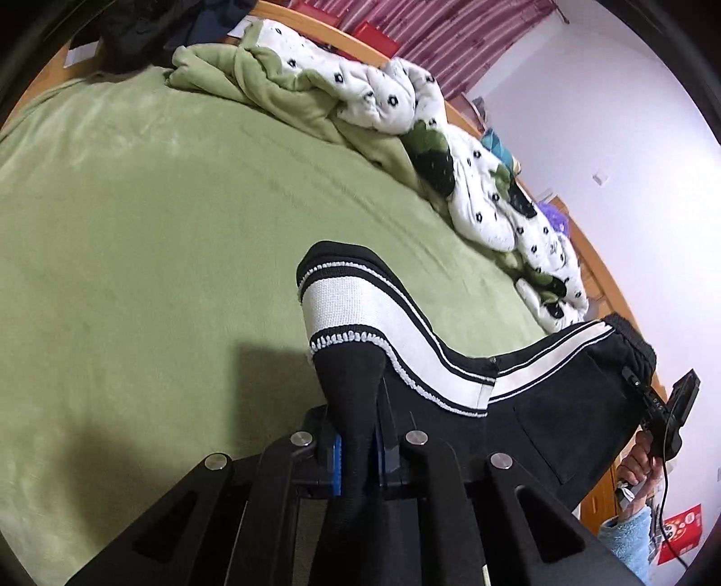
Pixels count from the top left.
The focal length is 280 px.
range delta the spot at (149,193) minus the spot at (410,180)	-41 centimeters
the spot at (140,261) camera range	18 centimeters
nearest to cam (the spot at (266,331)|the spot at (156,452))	the spot at (156,452)
